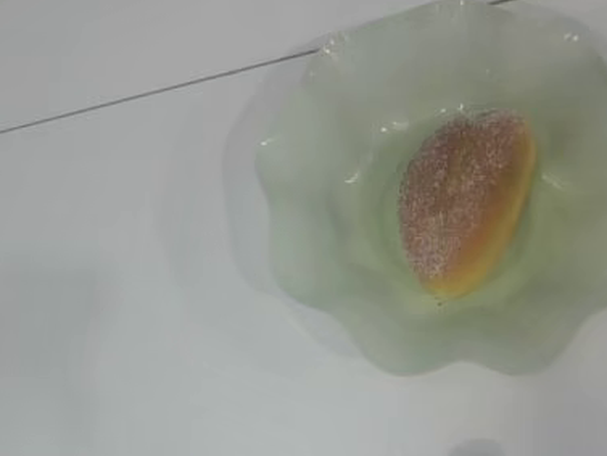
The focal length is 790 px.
the depth at the bread? No need to be exact. Spell it out.
Answer:
Sixteen inches
How much jaw opening does the bread require? No need to be exact. Spell it out.
Answer:
Three inches
Guess how far the plate is from the lens. No need to be exact. Spell it out.
Answer:
Seventeen inches
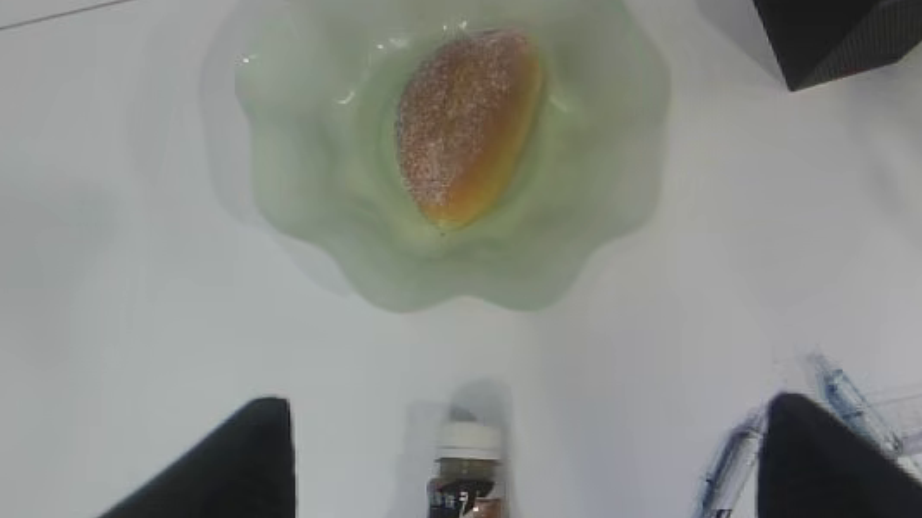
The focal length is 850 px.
the depth at the bread? No need to be exact. Spell it out.
Answer:
Sixteen inches
Guess how far the plate is from the lens. No need to be exact. Spell it out.
Answer:
Eighteen inches
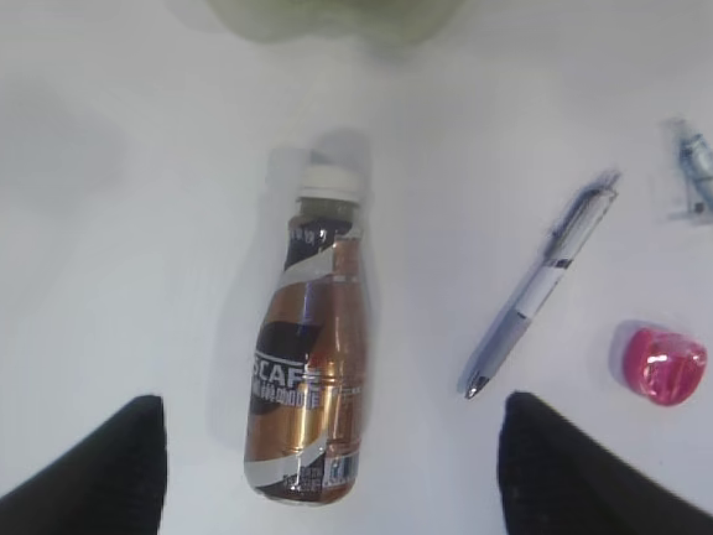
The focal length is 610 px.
the depth at the coffee bottle? No need to be exact. Spell it out.
Answer:
Eleven inches
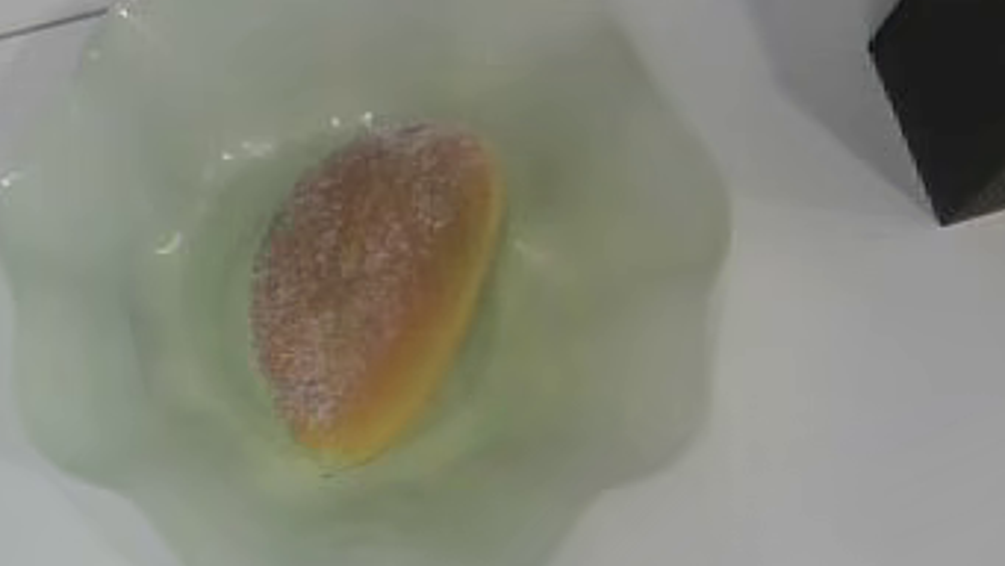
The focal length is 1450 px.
the depth at the plate? No need to be exact. Spell it out.
Answer:
Eighteen inches
